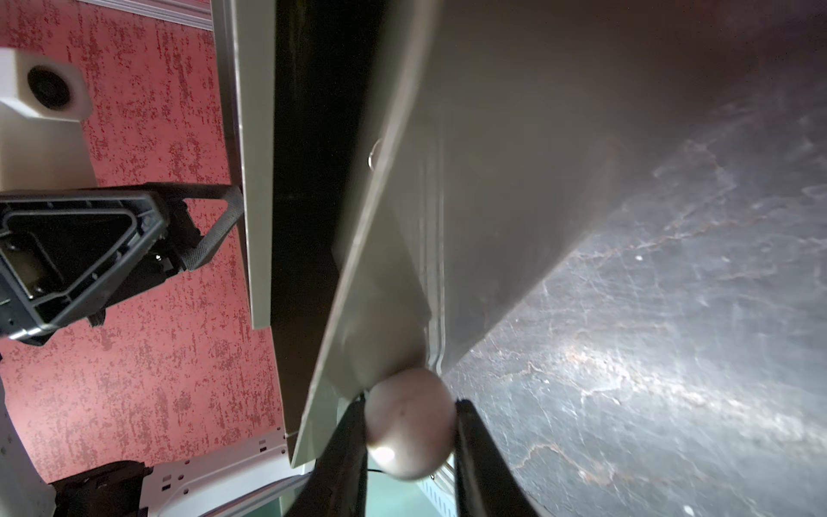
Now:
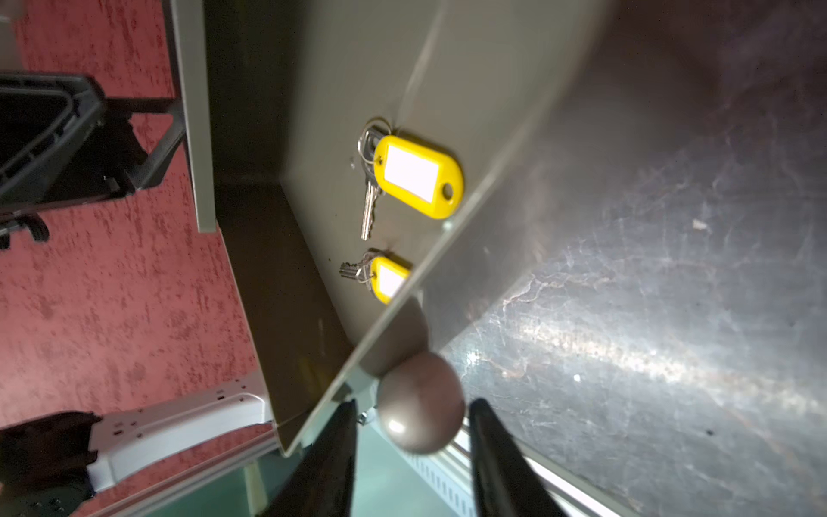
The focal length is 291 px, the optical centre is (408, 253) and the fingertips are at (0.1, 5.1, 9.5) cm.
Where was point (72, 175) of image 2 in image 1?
[130, 279]
